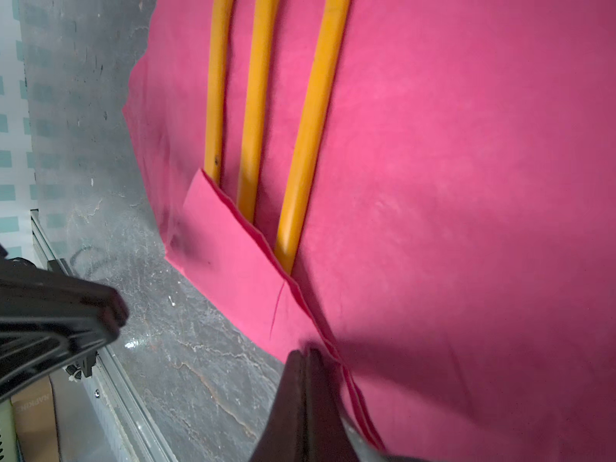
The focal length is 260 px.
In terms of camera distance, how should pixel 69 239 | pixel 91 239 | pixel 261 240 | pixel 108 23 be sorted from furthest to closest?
pixel 69 239, pixel 91 239, pixel 108 23, pixel 261 240

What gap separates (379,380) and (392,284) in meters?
0.030

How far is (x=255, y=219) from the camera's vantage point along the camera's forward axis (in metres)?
0.106

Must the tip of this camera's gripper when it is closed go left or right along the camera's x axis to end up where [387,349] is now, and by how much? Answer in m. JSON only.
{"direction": "right", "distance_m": 0.026}

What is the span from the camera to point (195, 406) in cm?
16.5

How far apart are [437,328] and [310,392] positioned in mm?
38

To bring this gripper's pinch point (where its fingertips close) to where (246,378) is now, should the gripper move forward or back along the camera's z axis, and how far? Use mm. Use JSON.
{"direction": "forward", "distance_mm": 32}

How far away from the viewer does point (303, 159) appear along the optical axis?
81 mm

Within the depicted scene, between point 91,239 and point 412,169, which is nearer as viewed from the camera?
point 412,169

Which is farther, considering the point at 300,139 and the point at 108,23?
the point at 108,23

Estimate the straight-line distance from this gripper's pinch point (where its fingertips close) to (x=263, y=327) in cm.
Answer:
2.3

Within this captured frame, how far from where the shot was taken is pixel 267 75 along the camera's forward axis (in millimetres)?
88

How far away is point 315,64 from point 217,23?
0.052 metres

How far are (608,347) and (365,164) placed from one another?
0.061 meters

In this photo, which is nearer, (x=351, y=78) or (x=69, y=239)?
(x=351, y=78)

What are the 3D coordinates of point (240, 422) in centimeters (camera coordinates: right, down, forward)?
(-3.5, 9.2, 13.6)

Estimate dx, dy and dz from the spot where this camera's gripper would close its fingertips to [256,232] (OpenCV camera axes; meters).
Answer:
(-0.018, -0.047, 0.004)

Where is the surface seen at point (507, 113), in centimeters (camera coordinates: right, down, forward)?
(4.1, -2.3, 5.3)

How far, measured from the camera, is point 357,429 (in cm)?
8.5

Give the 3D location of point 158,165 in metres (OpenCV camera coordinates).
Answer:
(-0.089, -0.037, 0.153)

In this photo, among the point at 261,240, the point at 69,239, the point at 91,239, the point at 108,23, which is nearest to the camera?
the point at 261,240

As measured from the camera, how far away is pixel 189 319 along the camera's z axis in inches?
6.15

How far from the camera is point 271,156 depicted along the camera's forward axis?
95 mm

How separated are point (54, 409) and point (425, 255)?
2.830ft

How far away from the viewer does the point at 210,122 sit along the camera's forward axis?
4.24 inches

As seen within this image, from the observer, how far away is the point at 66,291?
8.4cm

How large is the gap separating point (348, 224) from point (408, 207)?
1.9 cm
